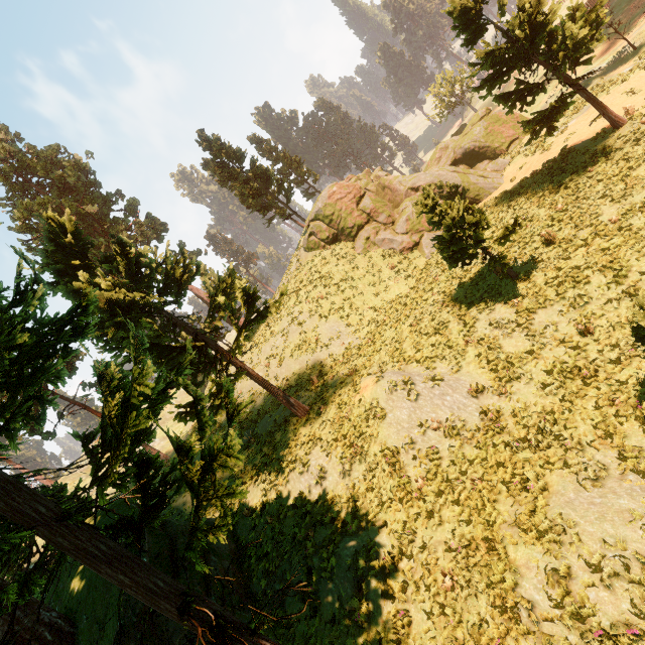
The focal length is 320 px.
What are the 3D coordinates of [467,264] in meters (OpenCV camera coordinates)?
(6.95, -2.79, 15.51)

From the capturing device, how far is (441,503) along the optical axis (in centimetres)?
988

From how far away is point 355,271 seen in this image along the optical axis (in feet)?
92.6

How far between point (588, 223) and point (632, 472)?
11.7 metres

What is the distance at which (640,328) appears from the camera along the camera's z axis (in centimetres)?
786

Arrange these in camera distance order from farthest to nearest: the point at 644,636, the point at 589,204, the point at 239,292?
1. the point at 589,204
2. the point at 239,292
3. the point at 644,636

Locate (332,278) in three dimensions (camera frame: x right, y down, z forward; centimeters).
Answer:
(85, -391, 2877)

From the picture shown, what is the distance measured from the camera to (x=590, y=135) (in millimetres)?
20594

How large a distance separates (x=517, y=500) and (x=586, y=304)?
8129 mm

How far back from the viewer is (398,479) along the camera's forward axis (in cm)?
1123

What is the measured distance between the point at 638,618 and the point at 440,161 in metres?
38.1

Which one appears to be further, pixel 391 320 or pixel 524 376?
pixel 391 320

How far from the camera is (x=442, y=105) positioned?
48.7 m

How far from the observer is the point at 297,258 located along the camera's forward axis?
33.8 meters

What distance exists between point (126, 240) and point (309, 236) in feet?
58.9

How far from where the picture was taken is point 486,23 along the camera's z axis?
17016mm

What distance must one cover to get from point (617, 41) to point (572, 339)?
123 ft

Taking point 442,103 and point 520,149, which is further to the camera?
point 442,103

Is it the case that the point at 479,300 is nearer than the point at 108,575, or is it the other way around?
the point at 108,575

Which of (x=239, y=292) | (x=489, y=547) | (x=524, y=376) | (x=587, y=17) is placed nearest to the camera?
(x=489, y=547)

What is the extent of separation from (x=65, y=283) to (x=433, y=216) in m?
17.2

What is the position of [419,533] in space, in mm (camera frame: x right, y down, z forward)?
(2921, 6342, 9688)

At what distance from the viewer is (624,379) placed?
32.6 ft
